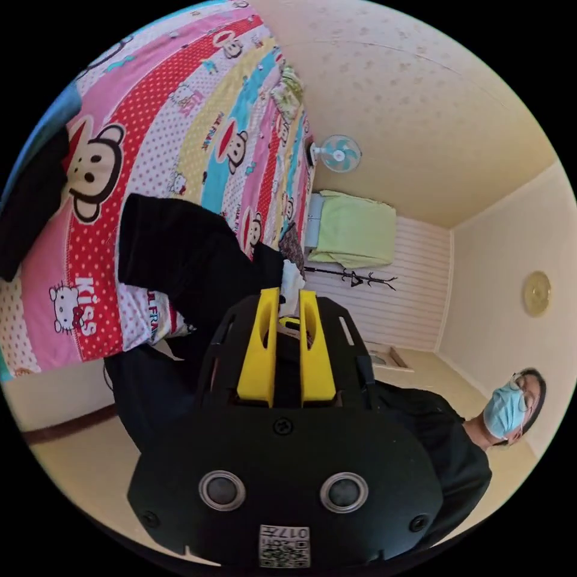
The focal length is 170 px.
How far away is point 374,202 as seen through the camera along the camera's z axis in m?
2.204

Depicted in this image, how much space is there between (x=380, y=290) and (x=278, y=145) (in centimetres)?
252.8

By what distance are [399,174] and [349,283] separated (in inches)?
71.02

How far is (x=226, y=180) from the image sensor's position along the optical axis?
513 millimetres

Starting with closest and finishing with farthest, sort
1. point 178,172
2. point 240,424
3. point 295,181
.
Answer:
point 240,424
point 178,172
point 295,181

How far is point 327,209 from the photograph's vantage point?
234.1cm

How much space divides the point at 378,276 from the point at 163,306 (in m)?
2.835

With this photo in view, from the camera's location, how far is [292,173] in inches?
41.43

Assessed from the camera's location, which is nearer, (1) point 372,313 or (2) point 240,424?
(2) point 240,424

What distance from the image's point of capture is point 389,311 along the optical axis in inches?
102.46

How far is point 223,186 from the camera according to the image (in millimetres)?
511

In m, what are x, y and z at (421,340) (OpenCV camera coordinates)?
(2.443, 0.844, 2.522)

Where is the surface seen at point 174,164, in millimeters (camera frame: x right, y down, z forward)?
(-308, -347, 300)

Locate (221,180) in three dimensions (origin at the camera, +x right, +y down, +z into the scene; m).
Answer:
(-0.244, -0.410, 0.490)

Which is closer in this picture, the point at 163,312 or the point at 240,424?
the point at 240,424

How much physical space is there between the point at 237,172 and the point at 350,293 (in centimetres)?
253.4

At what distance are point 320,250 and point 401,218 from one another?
5.170 feet

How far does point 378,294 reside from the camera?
2.602 metres

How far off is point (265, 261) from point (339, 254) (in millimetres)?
1896

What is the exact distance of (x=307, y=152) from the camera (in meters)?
1.244

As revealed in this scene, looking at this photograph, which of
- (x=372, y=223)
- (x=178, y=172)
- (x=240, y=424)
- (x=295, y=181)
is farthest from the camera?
(x=372, y=223)

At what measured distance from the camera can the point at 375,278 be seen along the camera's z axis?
2.528 metres

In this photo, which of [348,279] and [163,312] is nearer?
[163,312]
